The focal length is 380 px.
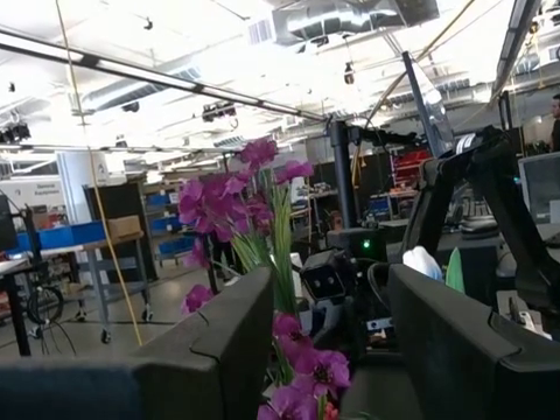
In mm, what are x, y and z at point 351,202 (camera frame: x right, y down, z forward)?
(226, -24, 1174)

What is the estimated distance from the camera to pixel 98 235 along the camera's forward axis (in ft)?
12.060

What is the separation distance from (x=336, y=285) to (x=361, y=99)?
4982mm

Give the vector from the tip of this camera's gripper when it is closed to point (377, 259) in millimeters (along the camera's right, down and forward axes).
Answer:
(111, 44, 375)

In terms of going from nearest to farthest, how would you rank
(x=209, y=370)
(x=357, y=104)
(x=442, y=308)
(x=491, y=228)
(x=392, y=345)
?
(x=209, y=370)
(x=442, y=308)
(x=392, y=345)
(x=491, y=228)
(x=357, y=104)

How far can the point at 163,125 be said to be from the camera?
5321 millimetres

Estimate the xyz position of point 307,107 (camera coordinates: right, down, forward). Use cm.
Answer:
(38.4, -140.3, 519.9)

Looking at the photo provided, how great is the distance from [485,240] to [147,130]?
199.66 inches

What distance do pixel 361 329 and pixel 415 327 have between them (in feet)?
1.054

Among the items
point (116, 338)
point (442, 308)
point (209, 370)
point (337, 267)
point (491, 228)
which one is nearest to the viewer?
point (209, 370)

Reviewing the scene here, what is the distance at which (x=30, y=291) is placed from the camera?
2.904 metres

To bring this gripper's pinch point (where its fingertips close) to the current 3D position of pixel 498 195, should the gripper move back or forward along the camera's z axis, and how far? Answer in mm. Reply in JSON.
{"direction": "forward", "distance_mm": 428}

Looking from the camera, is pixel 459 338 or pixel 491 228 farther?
pixel 491 228

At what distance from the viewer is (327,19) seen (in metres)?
3.458

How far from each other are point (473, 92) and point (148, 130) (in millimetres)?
4360

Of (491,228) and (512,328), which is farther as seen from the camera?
(491,228)

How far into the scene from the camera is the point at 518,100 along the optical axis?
4.633 meters

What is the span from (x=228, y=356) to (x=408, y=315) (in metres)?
0.047

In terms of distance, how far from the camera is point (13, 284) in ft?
9.184

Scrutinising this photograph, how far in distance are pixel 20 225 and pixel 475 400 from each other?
345.8cm

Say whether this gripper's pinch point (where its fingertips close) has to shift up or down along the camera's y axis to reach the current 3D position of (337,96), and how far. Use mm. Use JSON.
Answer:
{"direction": "up", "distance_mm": 1563}

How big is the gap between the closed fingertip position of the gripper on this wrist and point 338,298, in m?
0.325

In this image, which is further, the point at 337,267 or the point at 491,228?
the point at 491,228

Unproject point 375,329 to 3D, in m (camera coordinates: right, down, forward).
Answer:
(0.100, 0.125, 0.388)

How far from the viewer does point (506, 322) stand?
68 millimetres

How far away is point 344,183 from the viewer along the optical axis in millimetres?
1172

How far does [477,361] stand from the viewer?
60mm
